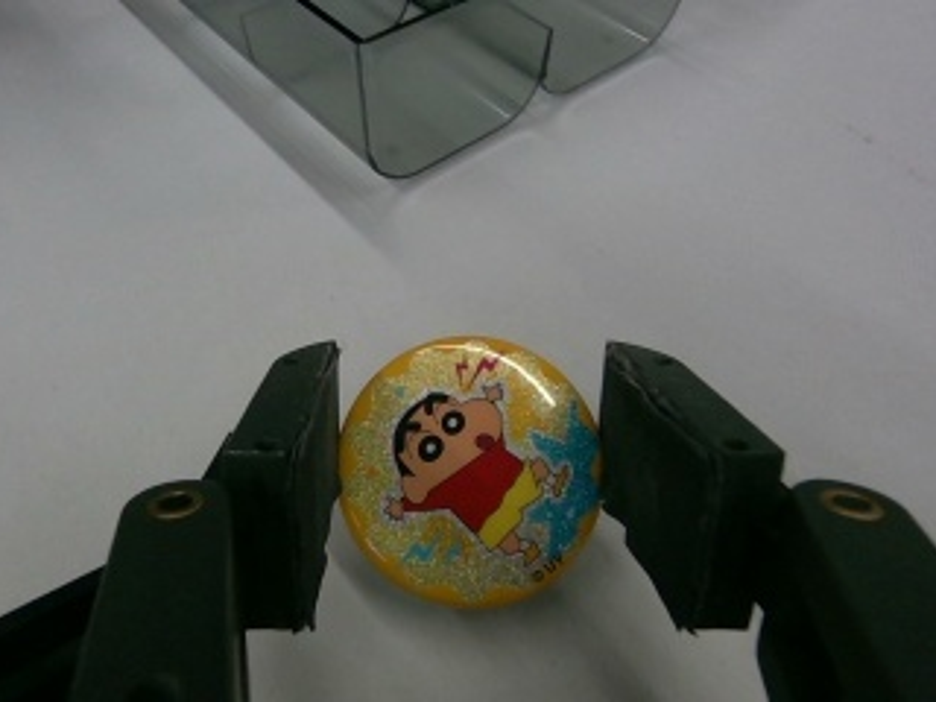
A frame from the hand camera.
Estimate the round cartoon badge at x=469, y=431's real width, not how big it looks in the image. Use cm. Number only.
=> 3.5
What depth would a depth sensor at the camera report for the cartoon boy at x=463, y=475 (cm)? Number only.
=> 8.6
